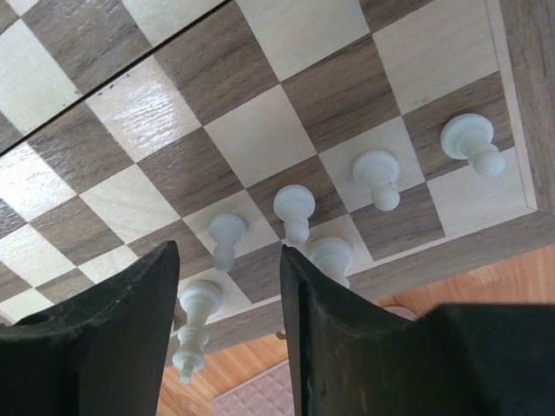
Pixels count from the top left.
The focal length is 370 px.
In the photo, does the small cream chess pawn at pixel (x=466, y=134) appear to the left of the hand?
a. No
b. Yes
a
